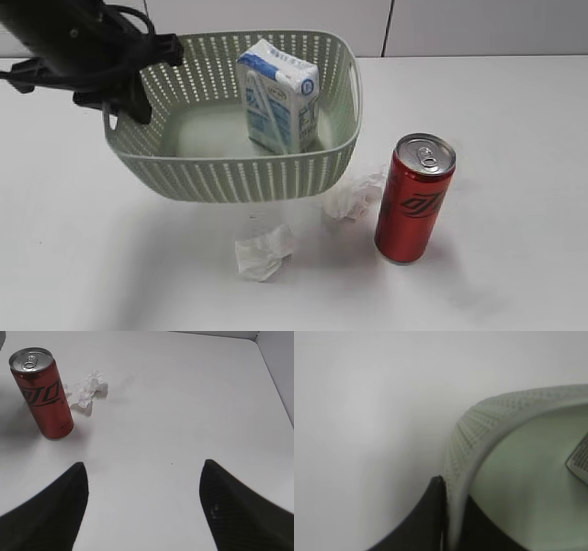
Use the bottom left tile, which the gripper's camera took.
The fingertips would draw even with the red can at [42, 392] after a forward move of 20.2 centimetres.
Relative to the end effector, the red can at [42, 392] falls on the left.
